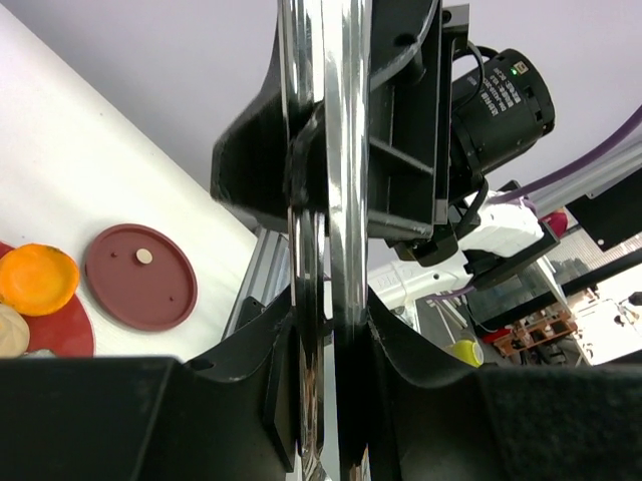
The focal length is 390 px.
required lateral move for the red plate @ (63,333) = Left
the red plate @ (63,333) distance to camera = 36.0 centimetres
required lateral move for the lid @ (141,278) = Left
